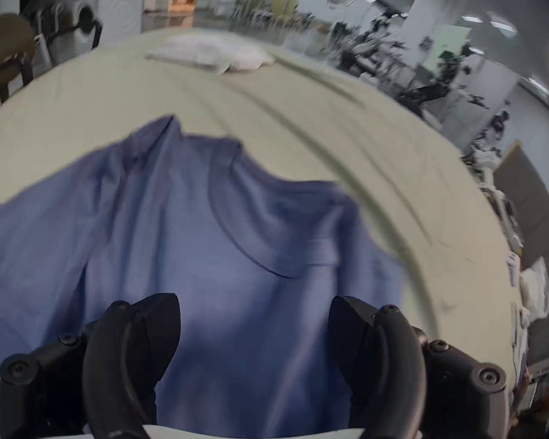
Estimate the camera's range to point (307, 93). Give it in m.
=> It's 0.380 meters away.
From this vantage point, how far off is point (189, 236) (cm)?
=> Point (189, 236) sits about 14.7 centimeters away.
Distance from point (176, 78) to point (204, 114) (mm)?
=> 142 millimeters
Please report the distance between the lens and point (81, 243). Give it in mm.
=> 104 millimeters from the camera.
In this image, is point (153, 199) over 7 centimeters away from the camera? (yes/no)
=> Yes
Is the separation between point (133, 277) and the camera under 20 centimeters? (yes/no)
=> Yes
